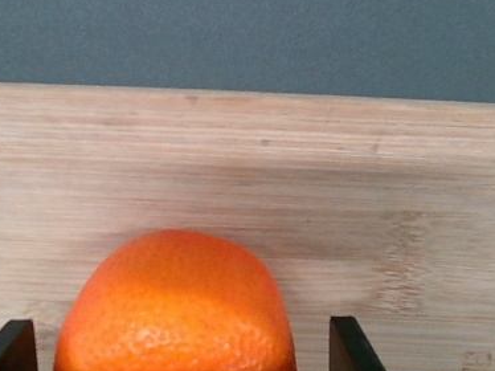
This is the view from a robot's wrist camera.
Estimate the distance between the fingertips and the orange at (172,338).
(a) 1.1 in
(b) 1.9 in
b
